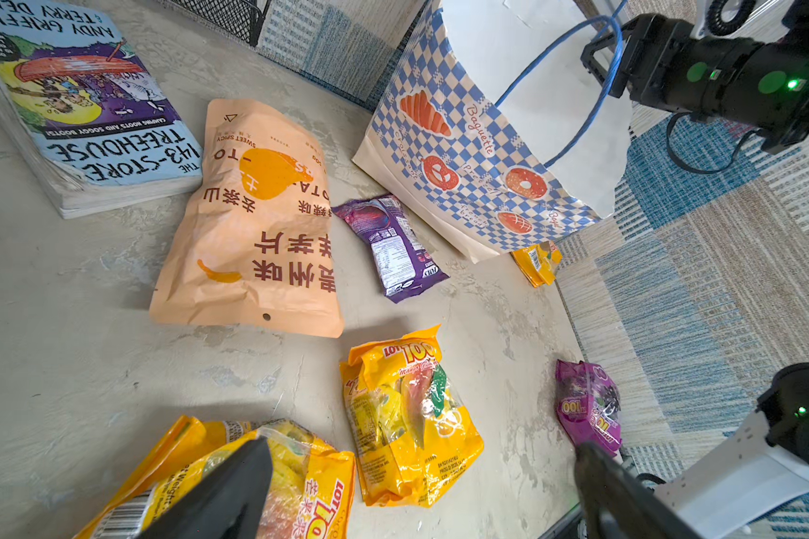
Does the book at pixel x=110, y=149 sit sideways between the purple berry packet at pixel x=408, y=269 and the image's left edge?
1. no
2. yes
2.
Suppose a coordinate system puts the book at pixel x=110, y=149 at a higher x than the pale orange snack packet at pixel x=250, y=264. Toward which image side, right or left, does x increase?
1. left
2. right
1.
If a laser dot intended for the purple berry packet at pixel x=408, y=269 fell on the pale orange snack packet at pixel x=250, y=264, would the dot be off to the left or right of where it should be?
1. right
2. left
2.
